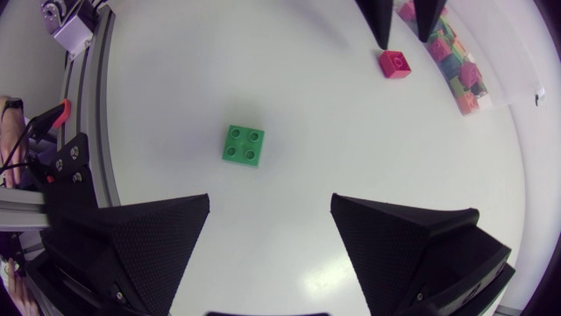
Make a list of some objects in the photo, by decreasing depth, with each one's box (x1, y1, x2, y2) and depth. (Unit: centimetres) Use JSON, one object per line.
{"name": "colorful toy brick", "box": [398, 1, 415, 21], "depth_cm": 22.9}
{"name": "colorful toy brick", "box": [379, 51, 411, 78], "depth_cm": 19.7}
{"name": "green toy brick", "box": [223, 126, 265, 166], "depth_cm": 16.9}

